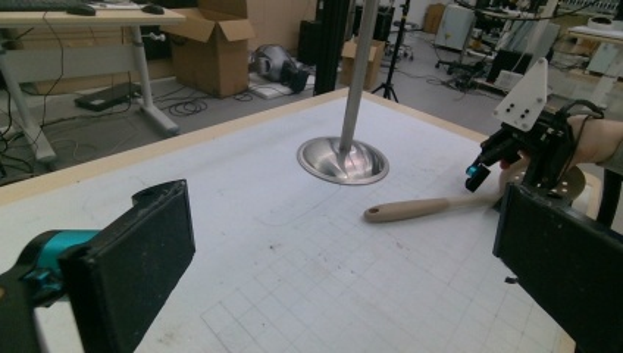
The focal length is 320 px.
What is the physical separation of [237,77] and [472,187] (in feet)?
7.31

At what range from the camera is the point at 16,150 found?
149.5cm

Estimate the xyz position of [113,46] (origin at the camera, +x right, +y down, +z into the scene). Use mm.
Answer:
(-1087, -716, 1739)

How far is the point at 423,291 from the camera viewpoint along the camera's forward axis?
0.32 meters

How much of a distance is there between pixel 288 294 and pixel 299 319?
1.07 inches

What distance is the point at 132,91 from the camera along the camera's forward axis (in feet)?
6.99

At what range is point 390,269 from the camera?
1.109 feet

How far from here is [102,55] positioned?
1720mm

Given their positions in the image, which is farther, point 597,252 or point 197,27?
point 197,27

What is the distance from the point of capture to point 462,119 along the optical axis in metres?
2.60

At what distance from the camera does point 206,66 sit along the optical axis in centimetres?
229.3

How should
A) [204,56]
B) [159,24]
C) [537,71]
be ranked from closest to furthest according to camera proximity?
[537,71]
[159,24]
[204,56]

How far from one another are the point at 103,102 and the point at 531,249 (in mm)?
2396

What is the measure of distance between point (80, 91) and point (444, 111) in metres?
2.77

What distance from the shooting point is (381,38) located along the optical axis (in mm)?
3421

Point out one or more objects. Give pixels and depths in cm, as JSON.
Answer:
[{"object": "spoon", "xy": [412, 209], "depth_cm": 40.7}]

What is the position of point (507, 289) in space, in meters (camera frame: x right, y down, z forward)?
(0.207, 0.119, 0.335)

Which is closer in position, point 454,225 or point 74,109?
point 454,225
